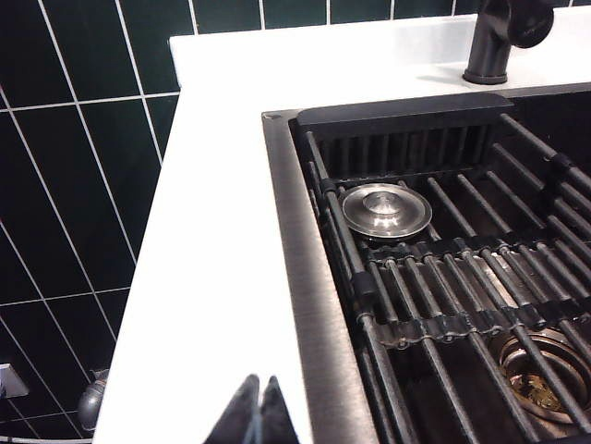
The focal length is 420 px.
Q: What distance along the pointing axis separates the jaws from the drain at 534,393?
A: Around 8.9 inches.
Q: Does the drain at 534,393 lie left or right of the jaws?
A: Right.
